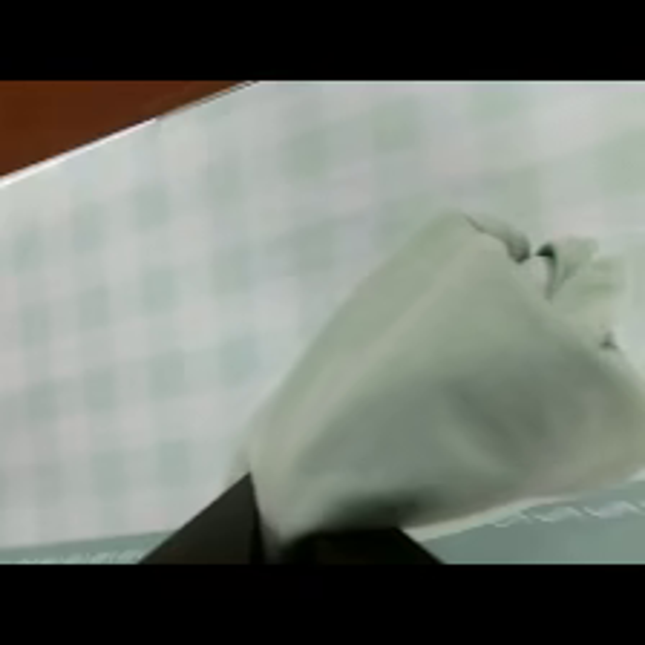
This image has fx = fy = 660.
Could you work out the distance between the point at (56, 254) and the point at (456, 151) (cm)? The distance is about 40.7 cm.
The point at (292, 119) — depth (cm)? Approximately 57.5 cm.
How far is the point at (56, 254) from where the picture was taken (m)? Looks like 0.680 m.
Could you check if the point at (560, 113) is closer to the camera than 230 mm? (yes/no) no
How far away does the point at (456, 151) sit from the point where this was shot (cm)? Roughly 51.5 cm.
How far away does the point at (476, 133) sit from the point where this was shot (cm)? Its depth is about 50.8 cm.
